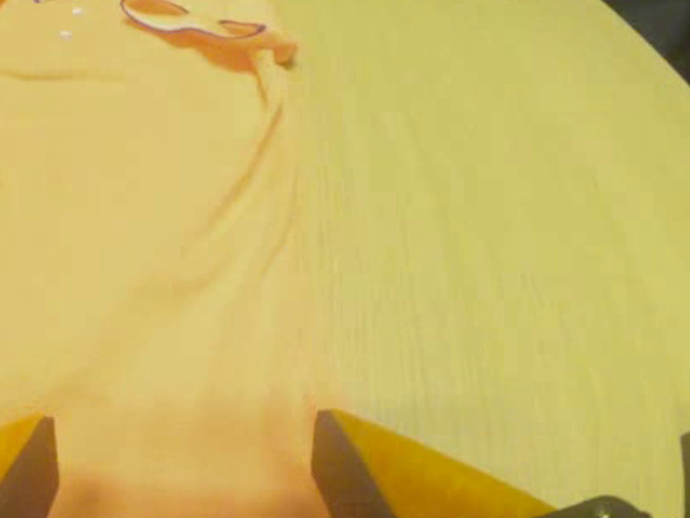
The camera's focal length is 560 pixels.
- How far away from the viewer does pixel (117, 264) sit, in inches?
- That's 8.6 in.
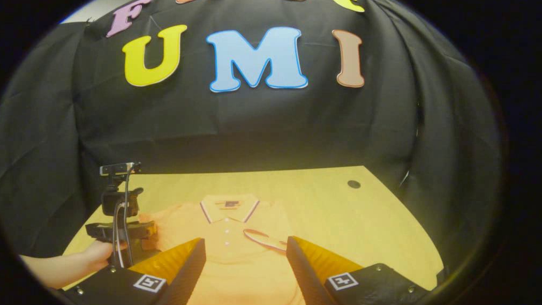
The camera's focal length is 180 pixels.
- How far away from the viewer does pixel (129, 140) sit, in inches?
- That's 20.6 in.
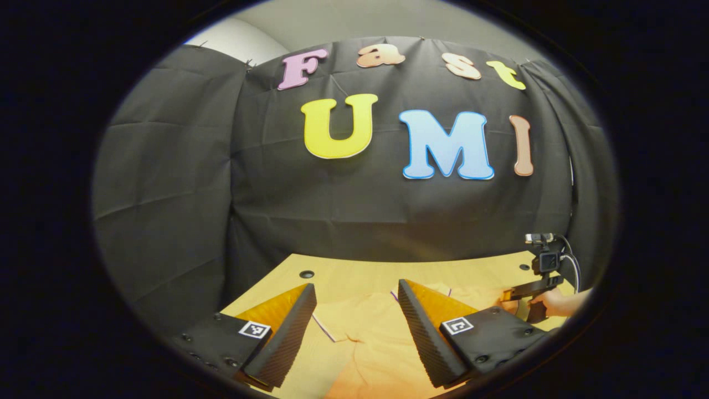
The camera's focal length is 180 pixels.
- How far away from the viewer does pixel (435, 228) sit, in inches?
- That's 24.6 in.
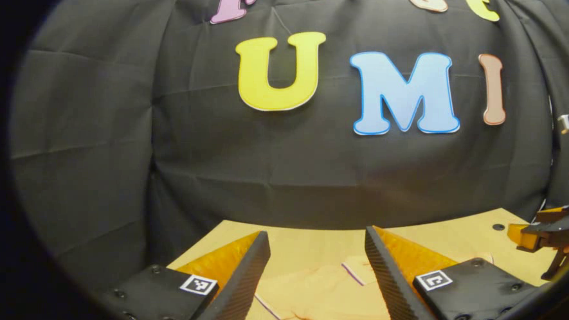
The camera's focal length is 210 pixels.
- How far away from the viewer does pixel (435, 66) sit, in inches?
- That's 18.4 in.
